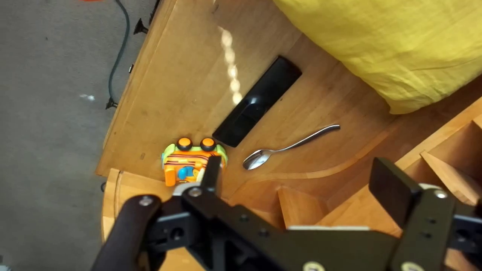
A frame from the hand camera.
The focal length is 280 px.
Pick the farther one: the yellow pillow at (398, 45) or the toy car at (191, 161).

the toy car

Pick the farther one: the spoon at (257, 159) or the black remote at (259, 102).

the spoon

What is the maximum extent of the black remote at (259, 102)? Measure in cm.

19 cm

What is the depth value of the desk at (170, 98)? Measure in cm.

46 cm

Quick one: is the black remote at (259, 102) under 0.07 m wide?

yes

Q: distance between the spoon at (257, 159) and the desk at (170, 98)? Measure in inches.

8 in

